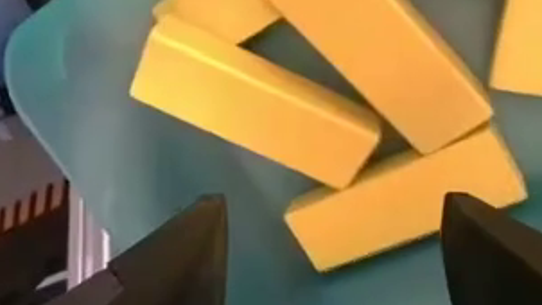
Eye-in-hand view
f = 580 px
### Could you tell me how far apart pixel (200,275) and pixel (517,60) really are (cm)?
From pixel (200,275) to pixel (517,60) it is 11.1 cm.

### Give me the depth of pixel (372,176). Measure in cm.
From the lens, pixel (372,176) is about 18.4 cm away.

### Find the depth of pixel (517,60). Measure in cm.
Seen from the camera, pixel (517,60) lies at a depth of 15.5 cm.

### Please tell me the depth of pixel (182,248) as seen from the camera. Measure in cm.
Pixel (182,248) appears at a camera distance of 8.2 cm.

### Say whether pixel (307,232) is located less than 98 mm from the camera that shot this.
no

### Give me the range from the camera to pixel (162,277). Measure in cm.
From the lens, pixel (162,277) is about 7.4 cm away.

